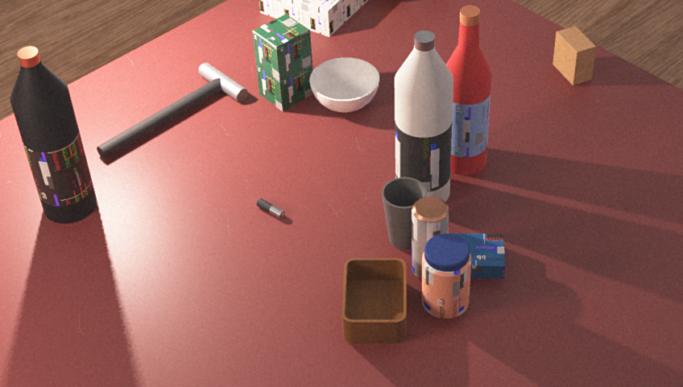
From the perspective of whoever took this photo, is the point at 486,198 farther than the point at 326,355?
Yes

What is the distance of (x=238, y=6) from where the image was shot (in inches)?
91.14

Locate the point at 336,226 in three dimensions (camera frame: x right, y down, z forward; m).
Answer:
(-0.008, 0.052, 1.860)

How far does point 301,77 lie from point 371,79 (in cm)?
12.6

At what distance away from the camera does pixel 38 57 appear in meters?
1.708

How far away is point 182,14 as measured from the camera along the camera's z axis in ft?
12.102

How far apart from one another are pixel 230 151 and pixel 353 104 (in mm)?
227

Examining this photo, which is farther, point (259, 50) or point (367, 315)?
point (259, 50)

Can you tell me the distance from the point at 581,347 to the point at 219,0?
2351 millimetres

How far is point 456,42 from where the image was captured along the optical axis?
2199mm

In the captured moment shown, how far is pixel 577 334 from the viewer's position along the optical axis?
66.21 inches

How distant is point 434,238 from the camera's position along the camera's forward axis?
5.478ft

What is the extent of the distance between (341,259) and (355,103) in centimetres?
33.1

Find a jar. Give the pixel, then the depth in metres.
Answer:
(446, 276), 1.642 metres

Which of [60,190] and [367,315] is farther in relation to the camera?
[60,190]

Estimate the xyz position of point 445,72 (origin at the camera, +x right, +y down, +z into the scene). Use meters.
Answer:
(0.154, -0.178, 1.726)

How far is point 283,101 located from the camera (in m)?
2.057

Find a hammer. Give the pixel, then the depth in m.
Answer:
(175,109), 2.055 m

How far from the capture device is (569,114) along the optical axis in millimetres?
2036
